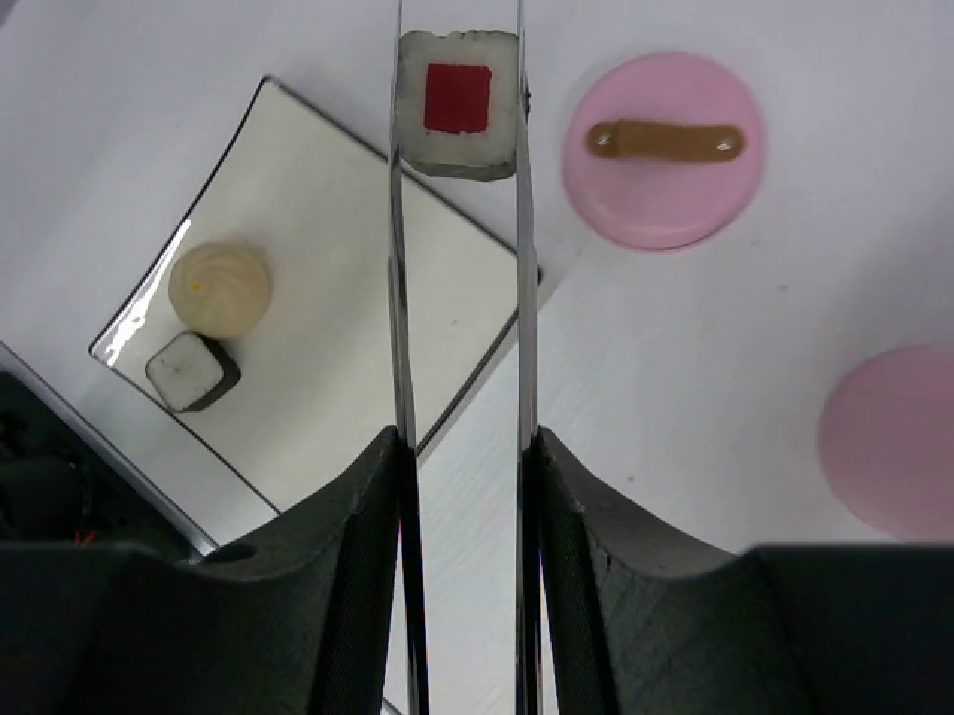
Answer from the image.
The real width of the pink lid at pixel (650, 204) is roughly 4.1 inches.
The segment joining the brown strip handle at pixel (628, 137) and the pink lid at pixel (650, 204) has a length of 1.5 inches.
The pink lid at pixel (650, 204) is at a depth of 12.4 inches.
